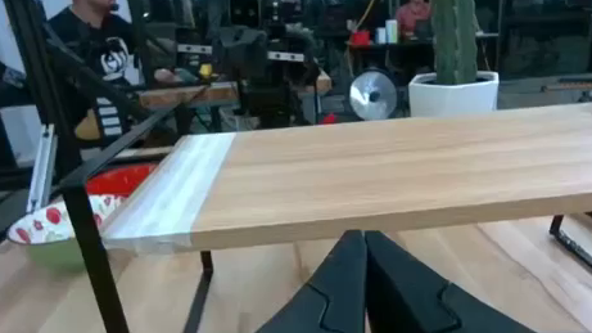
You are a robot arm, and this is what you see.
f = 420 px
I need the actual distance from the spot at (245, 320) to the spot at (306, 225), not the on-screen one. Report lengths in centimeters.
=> 21.4 cm
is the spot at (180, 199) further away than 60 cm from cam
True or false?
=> False
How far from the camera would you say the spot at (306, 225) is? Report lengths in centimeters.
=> 21.0 cm
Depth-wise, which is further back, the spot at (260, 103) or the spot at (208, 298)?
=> The spot at (260, 103)
